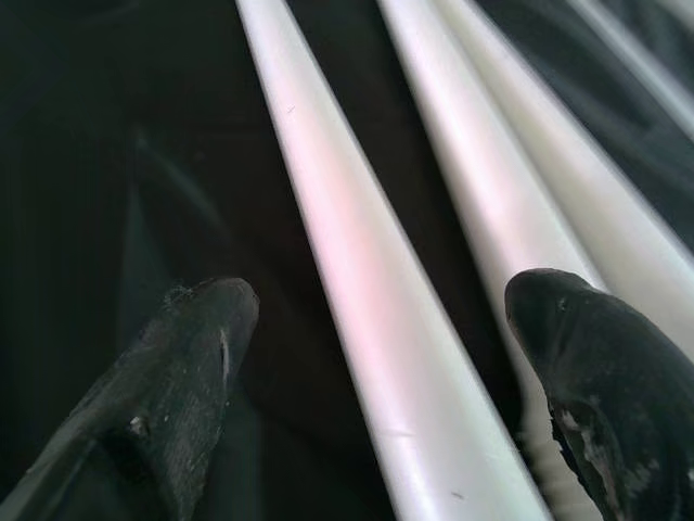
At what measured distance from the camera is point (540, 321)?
86 millimetres

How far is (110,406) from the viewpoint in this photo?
0.06 metres

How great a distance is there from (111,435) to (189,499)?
0.060 ft

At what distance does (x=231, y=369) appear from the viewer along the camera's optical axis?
81 millimetres

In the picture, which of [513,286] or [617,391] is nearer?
[617,391]

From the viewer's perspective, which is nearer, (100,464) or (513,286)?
(100,464)

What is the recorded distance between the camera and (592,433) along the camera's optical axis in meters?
0.07

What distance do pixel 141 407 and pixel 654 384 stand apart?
71 mm

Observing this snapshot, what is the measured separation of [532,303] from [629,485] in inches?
1.39

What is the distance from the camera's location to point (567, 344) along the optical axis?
0.254 feet

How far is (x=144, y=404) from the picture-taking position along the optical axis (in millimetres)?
59

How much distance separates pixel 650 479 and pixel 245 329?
70mm

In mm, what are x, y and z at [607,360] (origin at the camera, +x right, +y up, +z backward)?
(41, -17, -68)

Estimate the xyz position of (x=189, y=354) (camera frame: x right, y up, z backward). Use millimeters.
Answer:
(-24, -16, -68)

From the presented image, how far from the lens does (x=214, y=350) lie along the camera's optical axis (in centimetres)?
7.4

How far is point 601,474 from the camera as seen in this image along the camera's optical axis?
0.218 ft

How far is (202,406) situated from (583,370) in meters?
0.06

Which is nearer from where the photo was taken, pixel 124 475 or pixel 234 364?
pixel 124 475

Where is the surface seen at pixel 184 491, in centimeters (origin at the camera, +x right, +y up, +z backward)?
(-2.4, -3.5, -6.4)

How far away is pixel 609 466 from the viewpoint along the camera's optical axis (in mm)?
65
